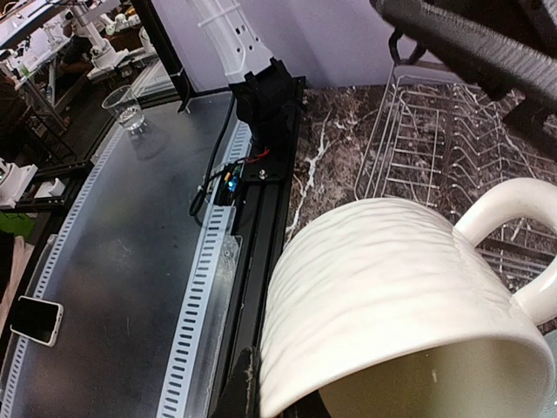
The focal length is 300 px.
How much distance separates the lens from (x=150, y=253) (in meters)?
0.44

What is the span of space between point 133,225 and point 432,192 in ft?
1.60

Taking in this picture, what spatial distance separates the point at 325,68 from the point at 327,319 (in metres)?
0.64

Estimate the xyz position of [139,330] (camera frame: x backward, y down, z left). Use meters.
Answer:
(-0.370, 0.170, 0.184)

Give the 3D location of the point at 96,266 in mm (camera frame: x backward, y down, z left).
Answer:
(-456, 100, 306)

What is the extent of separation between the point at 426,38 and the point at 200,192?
439 millimetres

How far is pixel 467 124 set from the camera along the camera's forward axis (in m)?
0.44

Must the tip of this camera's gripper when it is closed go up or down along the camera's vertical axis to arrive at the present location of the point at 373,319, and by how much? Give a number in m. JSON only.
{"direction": "up", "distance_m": 0.029}

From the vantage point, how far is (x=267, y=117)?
439mm

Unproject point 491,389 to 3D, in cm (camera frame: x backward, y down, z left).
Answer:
(-8.0, 7.0, -8.6)

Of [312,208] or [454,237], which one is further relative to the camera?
[312,208]

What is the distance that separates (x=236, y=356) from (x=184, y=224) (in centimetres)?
22.4

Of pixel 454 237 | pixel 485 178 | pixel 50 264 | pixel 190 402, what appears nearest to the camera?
pixel 454 237

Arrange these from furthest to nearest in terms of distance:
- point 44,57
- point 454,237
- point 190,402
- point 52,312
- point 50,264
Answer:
point 44,57 → point 50,264 → point 52,312 → point 190,402 → point 454,237

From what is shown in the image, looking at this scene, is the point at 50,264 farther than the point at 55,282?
Yes

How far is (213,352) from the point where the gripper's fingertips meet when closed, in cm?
27.8

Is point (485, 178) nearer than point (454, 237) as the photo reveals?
No

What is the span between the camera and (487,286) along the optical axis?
58 mm

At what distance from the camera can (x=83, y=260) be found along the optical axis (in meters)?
0.47

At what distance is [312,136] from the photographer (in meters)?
0.51

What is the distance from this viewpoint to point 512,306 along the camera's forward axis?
0.173 ft

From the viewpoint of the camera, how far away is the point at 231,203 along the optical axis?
0.46 metres

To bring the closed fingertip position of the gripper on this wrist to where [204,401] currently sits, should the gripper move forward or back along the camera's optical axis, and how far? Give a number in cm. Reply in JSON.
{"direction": "forward", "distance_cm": 20.4}

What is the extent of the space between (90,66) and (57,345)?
3215mm

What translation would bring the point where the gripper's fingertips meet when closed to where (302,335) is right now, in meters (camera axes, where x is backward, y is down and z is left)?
(0.026, -0.022, -0.007)

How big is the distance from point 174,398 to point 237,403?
0.33 m

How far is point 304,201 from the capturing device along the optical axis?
0.43 m
